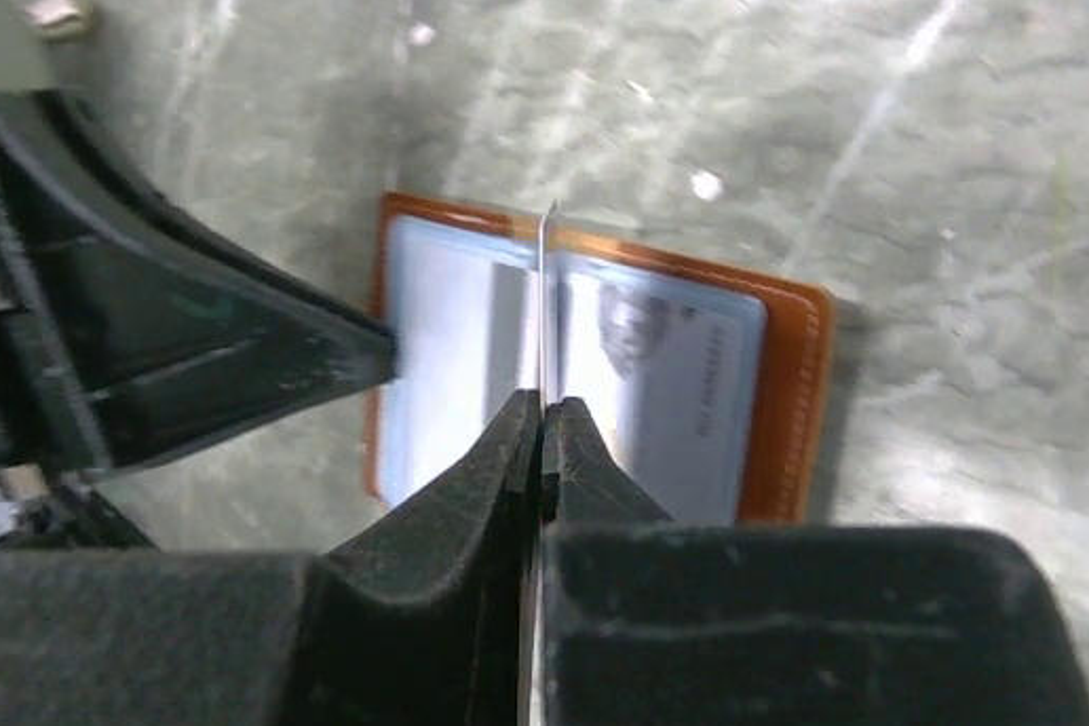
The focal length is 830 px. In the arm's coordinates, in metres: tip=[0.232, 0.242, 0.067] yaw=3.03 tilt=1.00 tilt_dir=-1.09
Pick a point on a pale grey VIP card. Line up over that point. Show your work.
Pale grey VIP card: at (657, 349)
Where the gripper would land: (707, 369)
Error right in the image ≈ -0.013 m
Error up in the image ≈ 0.004 m
Image right, in the arm's axes = (cos(yaw), sin(yaw)) = (cos(3.03), sin(3.03)) = (-0.994, 0.111)
Image up, in the arm's axes = (-sin(yaw), cos(yaw)) = (-0.111, -0.994)
Move = error right × image right + error up × image up = -0.013 × (-0.994, 0.111) + 0.004 × (-0.111, -0.994) = (0.012, -0.005) m
Goal = tip + move = (0.232, 0.242) + (0.012, -0.005) = (0.244, 0.237) m
Distance to move = √(0.012² + (-0.005)²) = 0.013 m
Already lined up (within 0.02 m)? 0.013 < 0.02, so yes
